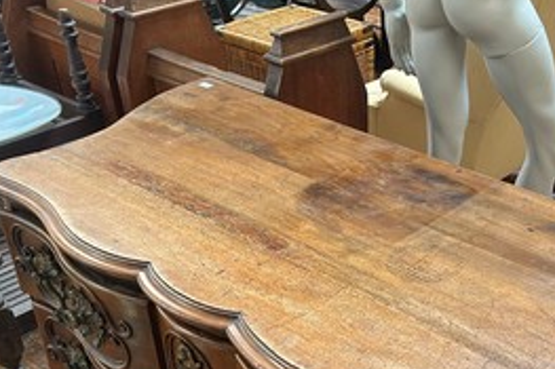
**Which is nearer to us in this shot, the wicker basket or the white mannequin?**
white mannequin

